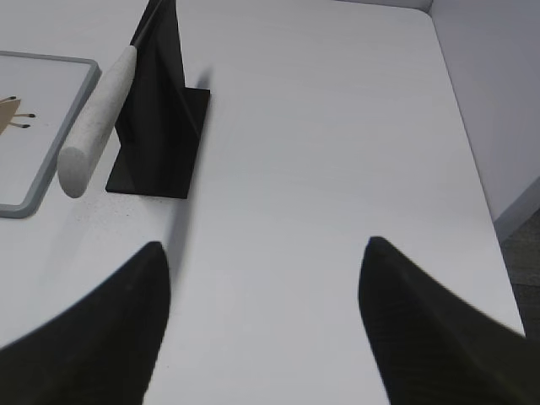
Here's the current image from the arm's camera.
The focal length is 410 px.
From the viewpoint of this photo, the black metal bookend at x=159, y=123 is 38.0 centimetres away.
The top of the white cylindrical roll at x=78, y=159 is 14.7 centimetres above the work surface.
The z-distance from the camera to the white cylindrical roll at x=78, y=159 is 23.9 centimetres.
